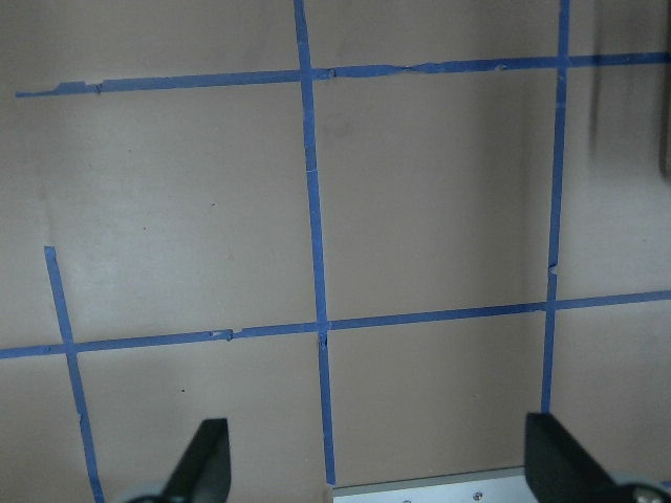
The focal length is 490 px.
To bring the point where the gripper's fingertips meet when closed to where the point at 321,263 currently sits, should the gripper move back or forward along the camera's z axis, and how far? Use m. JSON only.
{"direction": "forward", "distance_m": 0.316}

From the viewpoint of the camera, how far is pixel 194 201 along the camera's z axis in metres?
0.452

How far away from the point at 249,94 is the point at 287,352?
25.2cm

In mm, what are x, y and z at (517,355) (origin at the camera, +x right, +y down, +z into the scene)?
(191, 111, 519)

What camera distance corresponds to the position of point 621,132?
47.1cm

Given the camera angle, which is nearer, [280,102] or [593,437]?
[280,102]

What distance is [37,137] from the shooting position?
42.7 centimetres

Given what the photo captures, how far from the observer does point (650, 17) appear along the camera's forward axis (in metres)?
0.448

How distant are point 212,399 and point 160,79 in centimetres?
31.3

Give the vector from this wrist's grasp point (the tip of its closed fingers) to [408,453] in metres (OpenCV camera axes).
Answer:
(0.066, 0.164, 0.375)

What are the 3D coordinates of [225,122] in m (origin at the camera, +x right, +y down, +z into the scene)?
(-0.100, -0.116, 0.438)

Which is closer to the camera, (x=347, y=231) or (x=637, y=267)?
(x=347, y=231)

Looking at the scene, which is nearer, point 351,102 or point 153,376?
point 351,102

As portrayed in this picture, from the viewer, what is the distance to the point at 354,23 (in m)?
0.428

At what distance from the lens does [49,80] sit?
16.43 inches

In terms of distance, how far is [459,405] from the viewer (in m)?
0.526

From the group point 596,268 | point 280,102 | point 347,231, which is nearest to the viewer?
point 280,102

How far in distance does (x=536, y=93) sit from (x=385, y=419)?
36.1 centimetres

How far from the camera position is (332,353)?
500mm

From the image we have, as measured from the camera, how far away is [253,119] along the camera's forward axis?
0.440m

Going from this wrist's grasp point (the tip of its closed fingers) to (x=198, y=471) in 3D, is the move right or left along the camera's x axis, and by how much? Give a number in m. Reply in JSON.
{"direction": "left", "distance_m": 0.045}

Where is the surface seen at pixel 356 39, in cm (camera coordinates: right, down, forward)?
(1.7, -18.8, 43.1)

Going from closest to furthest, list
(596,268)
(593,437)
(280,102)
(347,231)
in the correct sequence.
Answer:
1. (280,102)
2. (347,231)
3. (596,268)
4. (593,437)

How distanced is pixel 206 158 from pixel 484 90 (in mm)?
264

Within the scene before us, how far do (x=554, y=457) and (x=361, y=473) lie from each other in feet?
1.494

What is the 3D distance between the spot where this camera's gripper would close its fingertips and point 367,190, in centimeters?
32.5

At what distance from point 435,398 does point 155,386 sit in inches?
11.44
